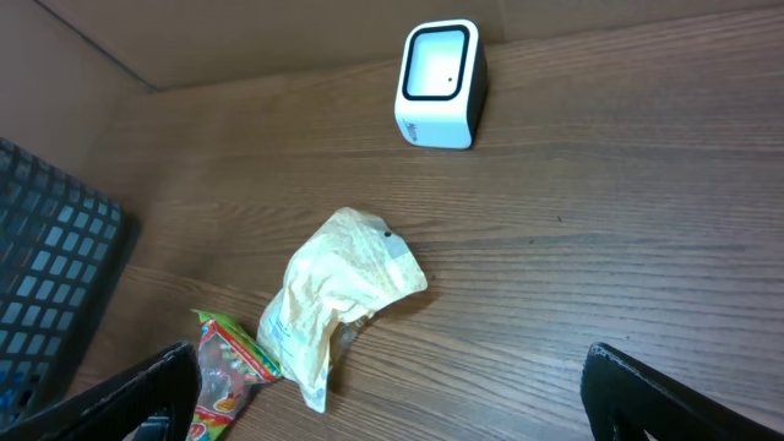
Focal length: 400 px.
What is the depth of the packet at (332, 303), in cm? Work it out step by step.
Real size: about 18.2 cm
Edges: (280, 366), (391, 233)
Size in the image = sqrt((391 - 280)^2 + (366 - 233)^2) = 173 px
Distance from the camera = focal length * real size / size in the image = 400 * 18.2 / 173 = 42.1 cm
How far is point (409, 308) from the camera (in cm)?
42.1
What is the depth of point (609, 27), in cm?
45.9
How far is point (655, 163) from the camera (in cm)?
37.7
